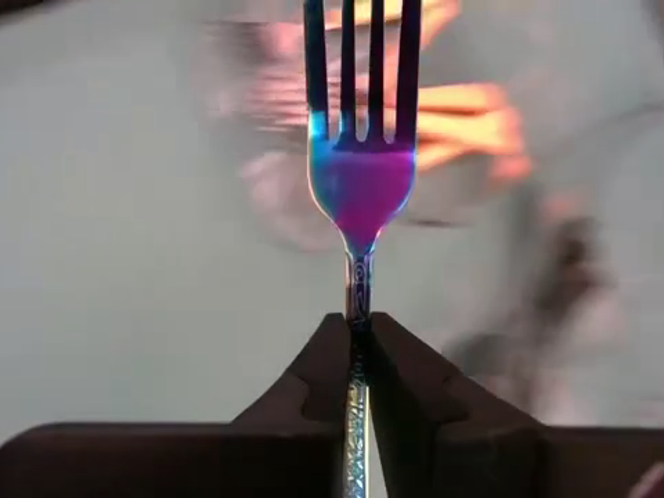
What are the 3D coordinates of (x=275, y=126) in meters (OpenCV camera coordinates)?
(-0.032, -0.070, 0.254)

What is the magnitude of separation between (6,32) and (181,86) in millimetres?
79

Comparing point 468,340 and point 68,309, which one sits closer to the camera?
point 68,309

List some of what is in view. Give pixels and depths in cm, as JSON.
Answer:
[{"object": "iridescent blue fork", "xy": [358, 173], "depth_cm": 10.0}]

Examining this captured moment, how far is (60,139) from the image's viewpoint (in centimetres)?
19.9

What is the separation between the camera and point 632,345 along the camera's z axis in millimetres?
376

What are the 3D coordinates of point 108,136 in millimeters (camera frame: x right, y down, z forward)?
(-107, -54, 210)

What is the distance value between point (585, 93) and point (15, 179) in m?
0.451

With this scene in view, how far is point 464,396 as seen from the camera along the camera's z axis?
0.066 metres

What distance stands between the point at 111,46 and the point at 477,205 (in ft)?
0.812

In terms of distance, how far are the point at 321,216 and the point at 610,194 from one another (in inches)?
11.62

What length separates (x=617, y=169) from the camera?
16.46 inches

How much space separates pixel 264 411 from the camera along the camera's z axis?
6.0 centimetres

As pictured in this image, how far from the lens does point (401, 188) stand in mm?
101

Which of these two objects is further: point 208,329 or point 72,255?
point 208,329

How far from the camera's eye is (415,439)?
6.6 centimetres

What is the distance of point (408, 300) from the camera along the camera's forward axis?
0.275 m
